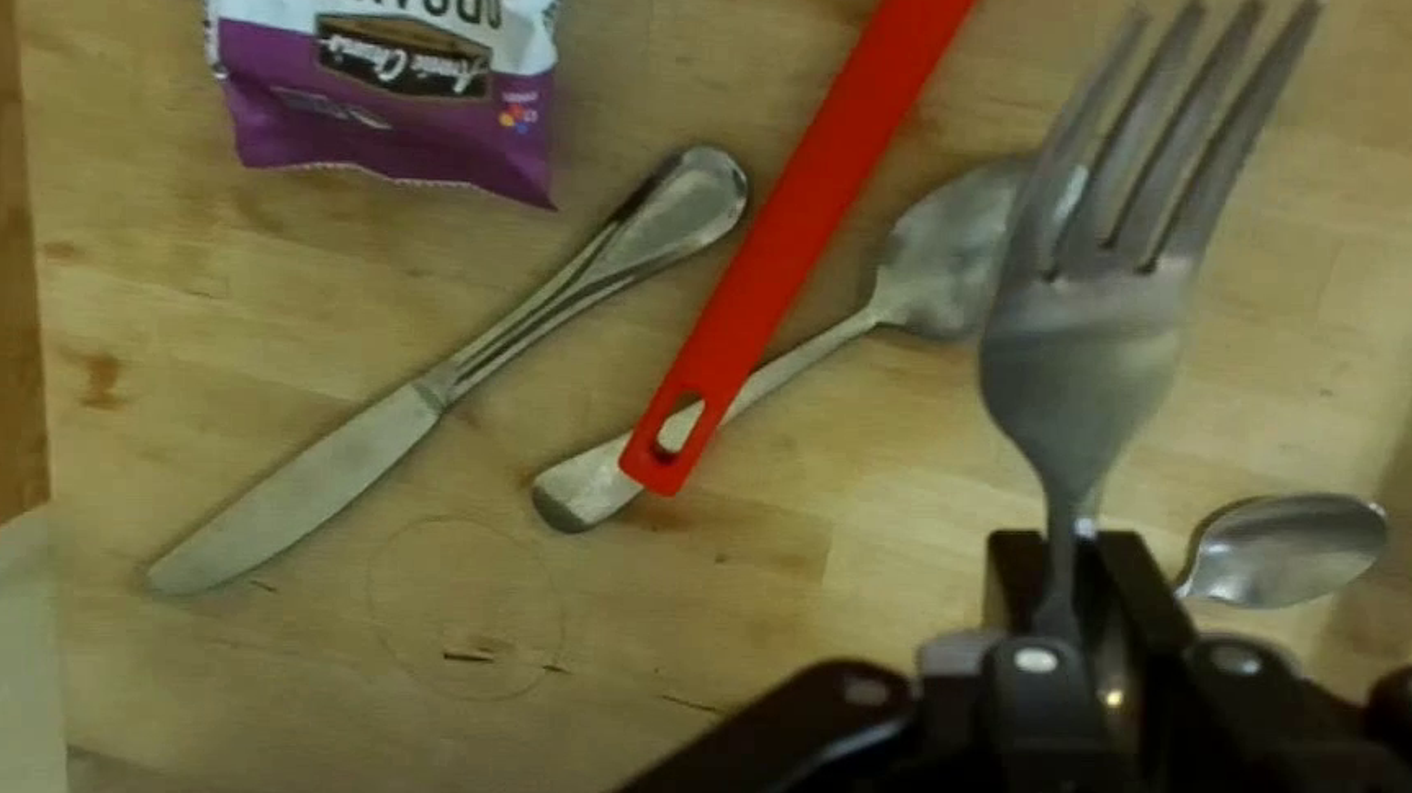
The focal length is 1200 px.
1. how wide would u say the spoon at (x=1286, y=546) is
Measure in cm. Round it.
3 centimetres.
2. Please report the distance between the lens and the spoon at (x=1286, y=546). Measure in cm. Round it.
34 centimetres.
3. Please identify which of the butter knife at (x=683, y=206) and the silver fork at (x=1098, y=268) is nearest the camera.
The silver fork.
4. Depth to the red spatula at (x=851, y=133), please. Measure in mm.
310 millimetres.
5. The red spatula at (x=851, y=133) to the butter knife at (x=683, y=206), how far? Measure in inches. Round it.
2 inches.
